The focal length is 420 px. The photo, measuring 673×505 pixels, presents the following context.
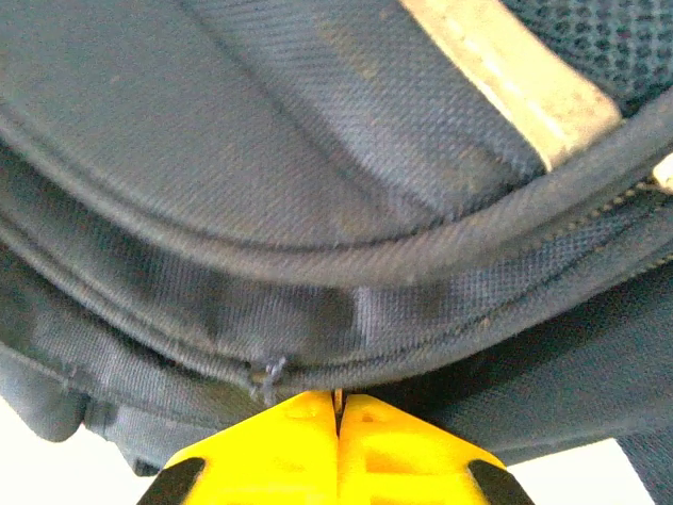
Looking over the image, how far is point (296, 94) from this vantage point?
0.225ft

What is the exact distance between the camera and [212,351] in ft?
0.27

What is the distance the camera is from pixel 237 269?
0.228ft

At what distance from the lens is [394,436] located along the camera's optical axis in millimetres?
71

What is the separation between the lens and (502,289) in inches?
2.72

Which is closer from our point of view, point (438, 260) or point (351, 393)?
point (438, 260)

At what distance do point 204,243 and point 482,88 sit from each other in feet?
0.16

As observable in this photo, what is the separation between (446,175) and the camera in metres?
0.06

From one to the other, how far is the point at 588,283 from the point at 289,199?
0.05 m

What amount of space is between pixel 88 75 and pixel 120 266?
0.04m

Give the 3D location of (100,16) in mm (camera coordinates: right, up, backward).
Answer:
(-41, 41, -72)

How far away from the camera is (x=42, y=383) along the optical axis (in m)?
0.11

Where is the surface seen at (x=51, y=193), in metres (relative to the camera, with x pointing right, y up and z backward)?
(-0.055, 0.011, -0.080)

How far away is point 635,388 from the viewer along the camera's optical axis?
80 mm

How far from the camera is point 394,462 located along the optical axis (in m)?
0.07

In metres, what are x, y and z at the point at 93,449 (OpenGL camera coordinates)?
(-0.095, -0.077, -0.161)

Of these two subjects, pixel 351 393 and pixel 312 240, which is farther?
pixel 351 393

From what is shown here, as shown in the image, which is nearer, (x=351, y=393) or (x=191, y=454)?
(x=191, y=454)

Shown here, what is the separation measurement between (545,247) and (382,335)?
0.03 m

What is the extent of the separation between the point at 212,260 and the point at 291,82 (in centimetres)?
3.2

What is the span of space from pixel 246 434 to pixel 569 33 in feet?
0.26
